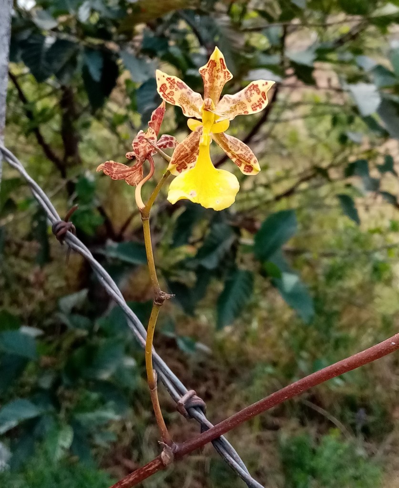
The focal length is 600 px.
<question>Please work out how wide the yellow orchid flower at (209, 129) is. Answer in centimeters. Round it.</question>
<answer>3</answer>
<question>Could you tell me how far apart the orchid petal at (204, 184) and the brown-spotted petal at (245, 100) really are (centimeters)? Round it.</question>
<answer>3</answer>
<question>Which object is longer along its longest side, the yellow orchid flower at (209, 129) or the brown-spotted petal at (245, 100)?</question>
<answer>yellow orchid flower</answer>
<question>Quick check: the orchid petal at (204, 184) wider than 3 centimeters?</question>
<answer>No.</answer>
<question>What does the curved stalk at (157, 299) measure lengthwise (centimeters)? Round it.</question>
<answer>7</answer>
